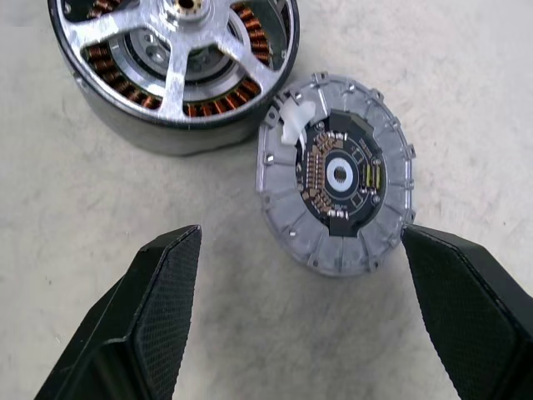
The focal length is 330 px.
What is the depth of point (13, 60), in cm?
13.3
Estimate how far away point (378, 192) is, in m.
0.152
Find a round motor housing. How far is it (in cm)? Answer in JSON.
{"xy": [141, 124], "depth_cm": 11.4}
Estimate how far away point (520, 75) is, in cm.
22.5
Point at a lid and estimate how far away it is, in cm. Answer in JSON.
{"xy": [337, 175], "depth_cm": 14.8}
